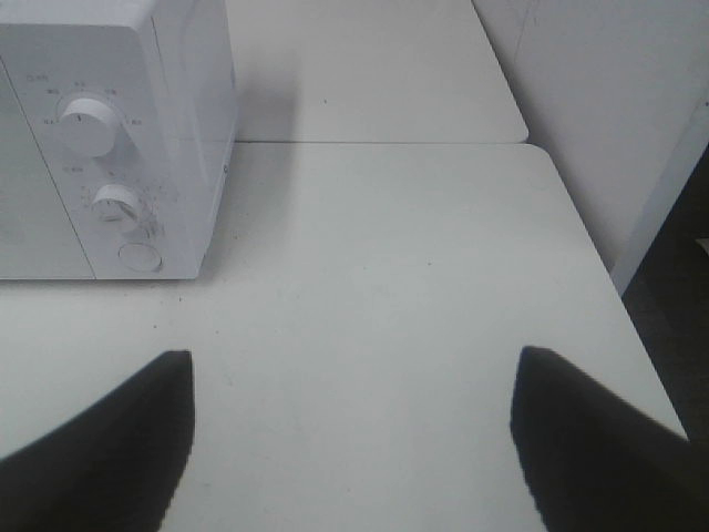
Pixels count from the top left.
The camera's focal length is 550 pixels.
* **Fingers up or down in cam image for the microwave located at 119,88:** up
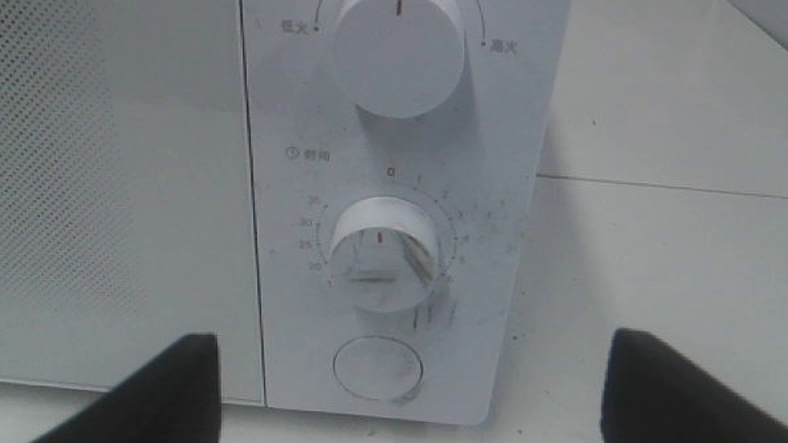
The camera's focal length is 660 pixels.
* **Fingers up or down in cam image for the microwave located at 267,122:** up
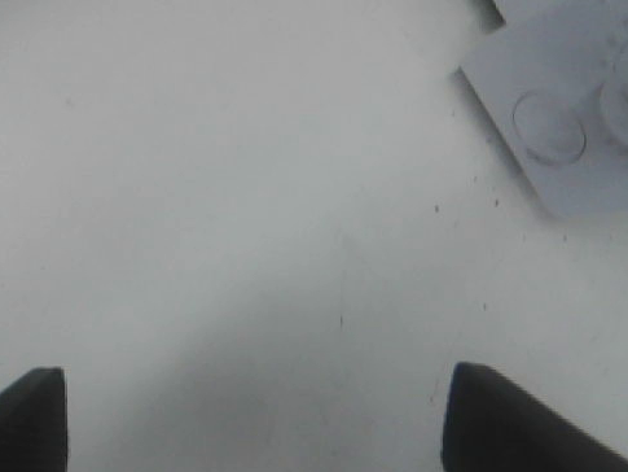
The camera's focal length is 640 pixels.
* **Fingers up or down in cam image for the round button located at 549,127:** up
